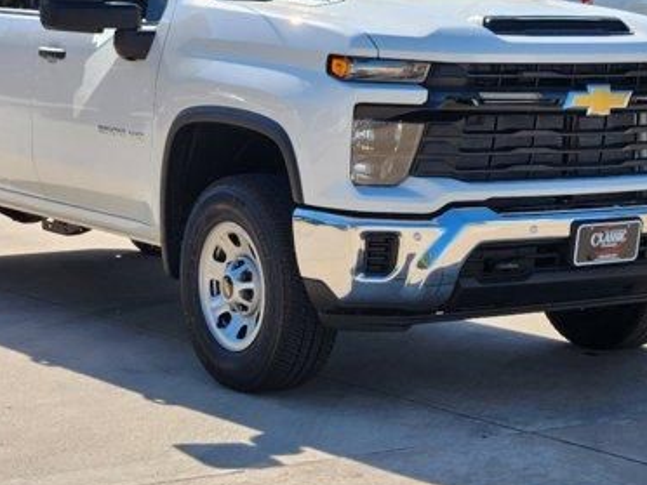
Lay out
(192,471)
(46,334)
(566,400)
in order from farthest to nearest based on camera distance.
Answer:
(46,334) > (566,400) > (192,471)

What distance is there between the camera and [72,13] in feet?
23.1

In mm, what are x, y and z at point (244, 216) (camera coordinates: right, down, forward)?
(-303, -100, 6528)

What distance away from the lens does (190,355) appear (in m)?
7.57

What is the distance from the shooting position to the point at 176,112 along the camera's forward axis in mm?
6942

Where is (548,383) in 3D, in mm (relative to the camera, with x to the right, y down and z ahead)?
(934, 584, 7115)

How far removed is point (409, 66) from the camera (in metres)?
6.15

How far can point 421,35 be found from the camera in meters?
6.16

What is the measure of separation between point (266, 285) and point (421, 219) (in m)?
0.69

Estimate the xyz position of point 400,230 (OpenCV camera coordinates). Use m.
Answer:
(0.28, -0.04, 6.12)

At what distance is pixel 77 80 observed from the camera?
300 inches

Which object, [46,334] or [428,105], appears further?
[46,334]

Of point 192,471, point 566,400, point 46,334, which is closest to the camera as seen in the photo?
point 192,471

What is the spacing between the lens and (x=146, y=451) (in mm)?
6014

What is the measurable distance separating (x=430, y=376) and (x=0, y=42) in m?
2.72

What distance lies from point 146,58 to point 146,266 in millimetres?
2964

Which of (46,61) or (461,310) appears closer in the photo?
(461,310)

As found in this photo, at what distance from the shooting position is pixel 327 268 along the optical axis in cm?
619

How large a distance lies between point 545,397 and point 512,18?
1539 millimetres

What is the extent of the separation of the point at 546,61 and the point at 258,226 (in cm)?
125

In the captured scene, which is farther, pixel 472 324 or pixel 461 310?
pixel 472 324

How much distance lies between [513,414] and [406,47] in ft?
4.90

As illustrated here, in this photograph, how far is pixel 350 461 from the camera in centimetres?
589
